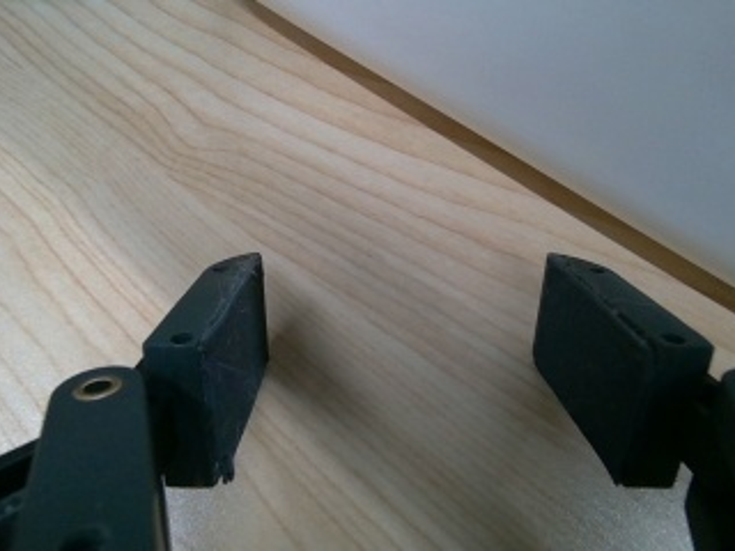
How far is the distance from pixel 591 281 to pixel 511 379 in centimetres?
3.2

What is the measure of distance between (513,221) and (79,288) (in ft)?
0.341

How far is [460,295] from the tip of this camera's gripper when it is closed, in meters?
0.014

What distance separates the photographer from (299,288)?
114mm

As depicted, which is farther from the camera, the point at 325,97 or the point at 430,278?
the point at 325,97

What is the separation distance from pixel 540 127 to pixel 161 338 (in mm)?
89

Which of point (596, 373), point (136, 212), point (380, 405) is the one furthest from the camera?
point (136, 212)

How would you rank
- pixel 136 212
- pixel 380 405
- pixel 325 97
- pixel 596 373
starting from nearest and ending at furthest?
pixel 596 373, pixel 380 405, pixel 136 212, pixel 325 97

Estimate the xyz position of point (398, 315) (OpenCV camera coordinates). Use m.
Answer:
(0.007, 0.009, 0.111)

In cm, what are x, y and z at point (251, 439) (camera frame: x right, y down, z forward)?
(-2.3, 3.2, 9.7)

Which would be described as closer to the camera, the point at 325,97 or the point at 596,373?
the point at 596,373

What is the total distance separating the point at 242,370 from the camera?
7.9cm

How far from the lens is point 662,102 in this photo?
0.089 metres

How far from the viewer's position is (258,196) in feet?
0.415

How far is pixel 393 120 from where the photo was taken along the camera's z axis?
0.458 feet

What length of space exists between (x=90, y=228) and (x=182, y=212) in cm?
2.2

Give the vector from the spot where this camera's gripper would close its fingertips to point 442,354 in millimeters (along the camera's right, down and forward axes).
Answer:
(8, 10, -6)

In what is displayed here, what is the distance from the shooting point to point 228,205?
0.125 m

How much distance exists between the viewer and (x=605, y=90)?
0.095 m

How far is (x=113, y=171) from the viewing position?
13.0 centimetres

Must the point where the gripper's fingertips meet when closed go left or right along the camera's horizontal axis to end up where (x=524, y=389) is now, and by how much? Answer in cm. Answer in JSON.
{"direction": "right", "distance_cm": 2.5}

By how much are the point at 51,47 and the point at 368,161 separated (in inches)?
4.34

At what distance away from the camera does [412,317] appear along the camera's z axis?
11.1 cm

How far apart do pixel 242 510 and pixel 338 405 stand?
0.026 m

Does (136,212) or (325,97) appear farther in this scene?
(325,97)

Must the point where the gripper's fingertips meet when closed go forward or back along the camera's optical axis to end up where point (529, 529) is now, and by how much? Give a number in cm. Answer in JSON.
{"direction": "back", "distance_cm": 2.2}

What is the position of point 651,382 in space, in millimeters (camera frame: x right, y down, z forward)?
(36, 14, 64)
